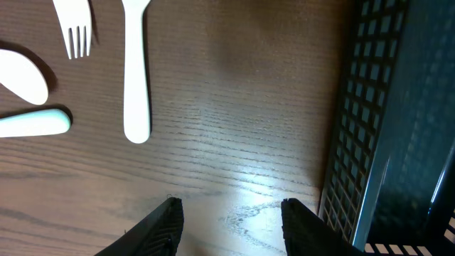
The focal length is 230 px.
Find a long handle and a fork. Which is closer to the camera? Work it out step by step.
Long handle: at (136, 111), depth ≈ 19.1 cm
Fork: at (75, 11), depth ≈ 16.9 cm
Compare the depths: 16.9 < 19.1
Answer: fork
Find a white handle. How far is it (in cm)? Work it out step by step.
Pixel: (46, 121)
Endpoints: (33, 111), (35, 135)
Span in pixels = sqrt((35 - 33)^2 + (135 - 111)^2) = 24 px
Physical span ≈ 2.1 cm
Distance = focal length * physical span / span in pixels = 230 * 2.1 / 24 = 20.1 cm
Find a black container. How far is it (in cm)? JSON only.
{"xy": [387, 200], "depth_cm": 20.9}
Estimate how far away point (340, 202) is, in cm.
16.1
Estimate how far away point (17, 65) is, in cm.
18.0
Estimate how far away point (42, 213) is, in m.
0.24
